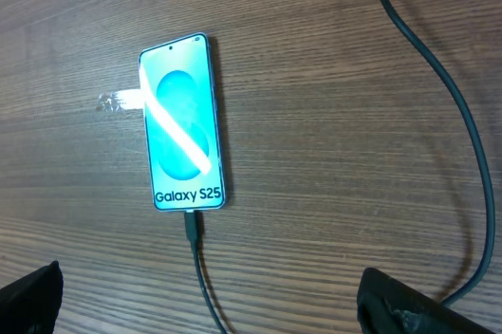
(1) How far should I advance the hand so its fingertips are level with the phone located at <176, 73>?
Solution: 20.4 cm more.
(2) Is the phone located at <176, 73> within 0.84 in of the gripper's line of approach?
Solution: nope
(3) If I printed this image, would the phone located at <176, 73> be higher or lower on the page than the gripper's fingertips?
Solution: In the image, the phone located at <176, 73> appears higher than the gripper's fingertips.
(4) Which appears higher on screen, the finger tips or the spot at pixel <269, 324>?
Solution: The finger tips are higher in the image.
